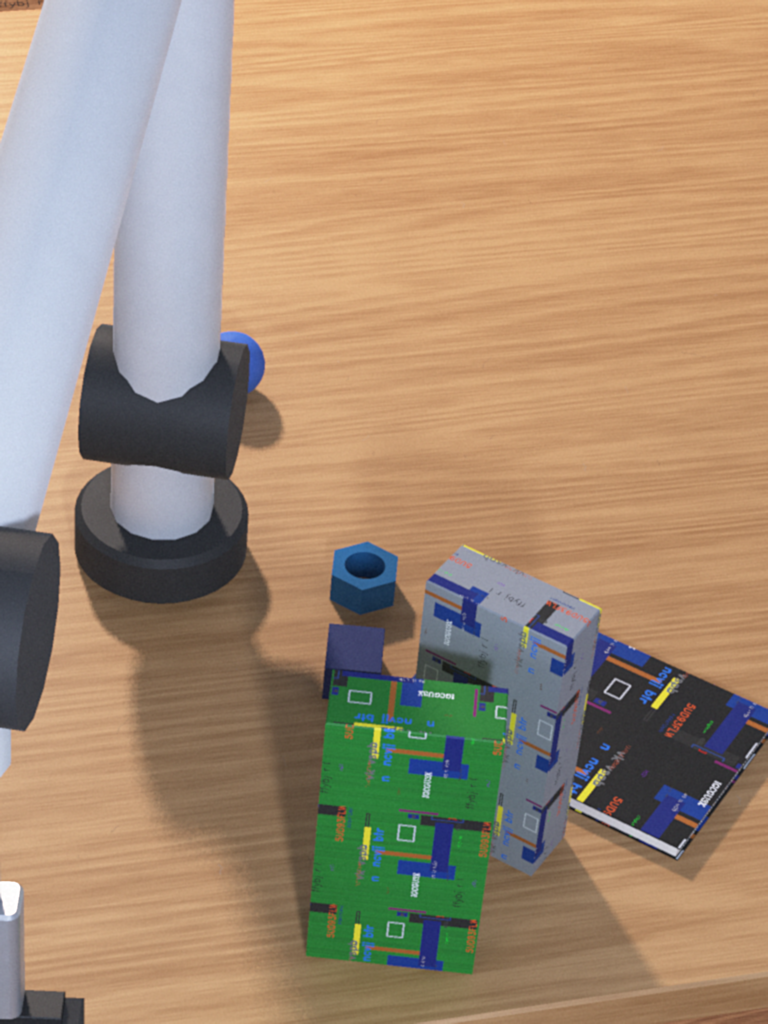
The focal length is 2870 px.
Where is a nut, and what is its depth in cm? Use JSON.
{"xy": [365, 567], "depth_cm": 173.3}
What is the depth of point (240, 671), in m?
1.67
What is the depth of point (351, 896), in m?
1.47
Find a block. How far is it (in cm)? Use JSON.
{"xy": [352, 651], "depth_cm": 165.1}
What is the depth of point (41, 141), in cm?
124.0
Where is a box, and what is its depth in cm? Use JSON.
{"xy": [405, 820], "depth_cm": 143.5}
